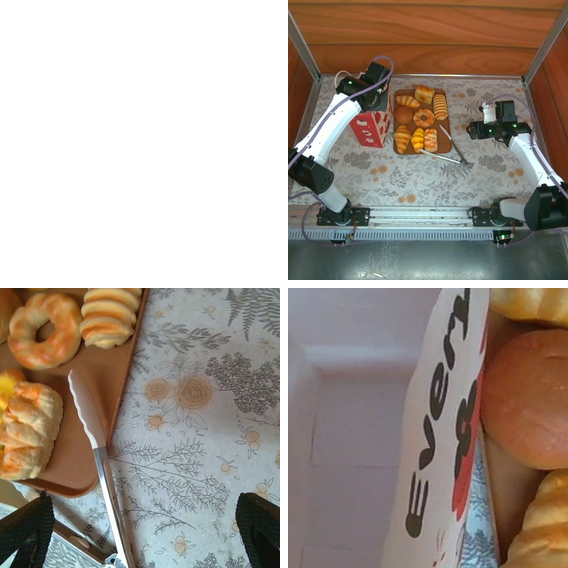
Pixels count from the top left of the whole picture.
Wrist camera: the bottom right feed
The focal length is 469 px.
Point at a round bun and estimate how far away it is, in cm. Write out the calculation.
Position in the image: (551, 397)
Edges: (551, 330), (551, 469)
Size in the image = 469 − 330 = 139 px
Actual size ≈ 9.3 cm
Distance = focal length × actual size / size in the image = 469 × 9.3 / 139 = 31.4 cm
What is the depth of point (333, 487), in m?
0.35
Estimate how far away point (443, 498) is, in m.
0.13
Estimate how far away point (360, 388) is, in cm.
35.3
